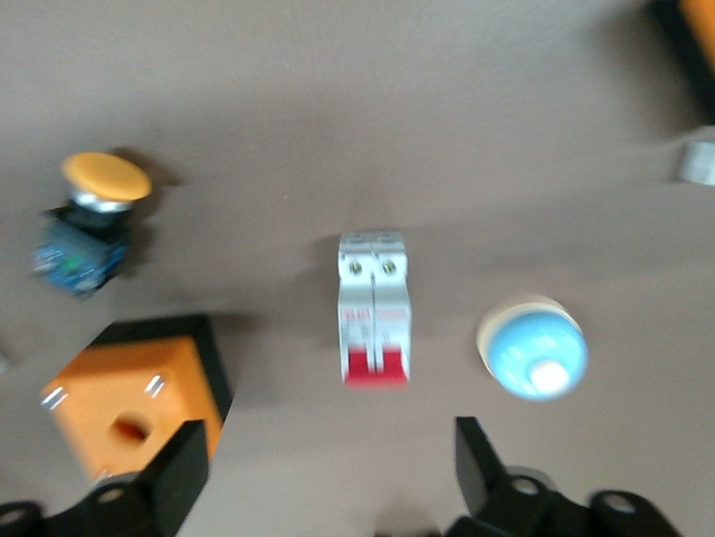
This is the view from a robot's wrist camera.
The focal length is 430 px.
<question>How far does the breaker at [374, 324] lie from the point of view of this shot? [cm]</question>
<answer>22.0 centimetres</answer>
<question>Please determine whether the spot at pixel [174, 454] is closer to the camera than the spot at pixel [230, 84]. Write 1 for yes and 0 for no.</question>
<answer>1</answer>
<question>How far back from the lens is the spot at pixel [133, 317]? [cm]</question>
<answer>29.6 centimetres</answer>
